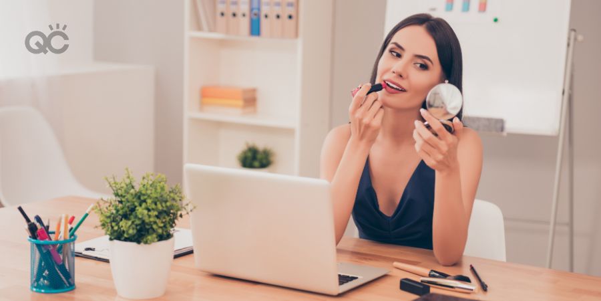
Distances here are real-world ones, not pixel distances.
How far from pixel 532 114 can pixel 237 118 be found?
1.41 metres

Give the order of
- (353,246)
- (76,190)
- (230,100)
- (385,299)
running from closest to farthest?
(385,299)
(353,246)
(76,190)
(230,100)

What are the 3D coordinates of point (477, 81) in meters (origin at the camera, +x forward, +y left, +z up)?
(3.08, -0.74, 0.29)

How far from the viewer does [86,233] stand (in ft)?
5.64

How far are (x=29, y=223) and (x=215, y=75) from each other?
2645 millimetres

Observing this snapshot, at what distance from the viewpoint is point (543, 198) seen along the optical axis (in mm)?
3416

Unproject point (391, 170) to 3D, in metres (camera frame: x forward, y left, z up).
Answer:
(1.91, -0.24, -0.05)

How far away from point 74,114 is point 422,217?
2.26 metres

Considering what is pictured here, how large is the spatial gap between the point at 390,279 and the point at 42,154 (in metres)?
2.03

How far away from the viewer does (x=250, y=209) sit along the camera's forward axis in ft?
4.39

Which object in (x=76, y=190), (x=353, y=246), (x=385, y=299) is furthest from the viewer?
(x=76, y=190)

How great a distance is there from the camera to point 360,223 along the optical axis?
1924mm

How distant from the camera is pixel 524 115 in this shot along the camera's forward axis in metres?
3.02

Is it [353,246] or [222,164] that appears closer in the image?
[353,246]

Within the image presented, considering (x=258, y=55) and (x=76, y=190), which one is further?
(x=258, y=55)

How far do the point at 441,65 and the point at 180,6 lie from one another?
252 cm

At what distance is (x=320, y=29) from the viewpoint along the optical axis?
3535mm

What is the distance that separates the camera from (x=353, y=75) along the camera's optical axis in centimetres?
366

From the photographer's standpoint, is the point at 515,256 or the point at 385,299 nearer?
the point at 385,299

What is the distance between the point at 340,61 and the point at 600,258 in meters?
1.53

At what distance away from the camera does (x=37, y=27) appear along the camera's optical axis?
342 cm

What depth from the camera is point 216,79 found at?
3.90 metres

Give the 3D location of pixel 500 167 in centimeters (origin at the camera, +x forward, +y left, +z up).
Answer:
(346, -94, -8)
